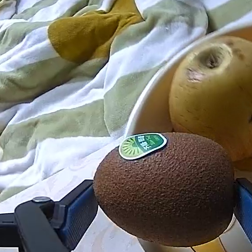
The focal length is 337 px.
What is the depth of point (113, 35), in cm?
55.4
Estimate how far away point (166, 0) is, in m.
0.523
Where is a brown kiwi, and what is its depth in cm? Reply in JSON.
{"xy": [163, 188], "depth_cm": 12.0}
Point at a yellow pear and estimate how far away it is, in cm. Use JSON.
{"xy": [226, 95], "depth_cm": 16.8}
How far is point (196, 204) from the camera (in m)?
0.119
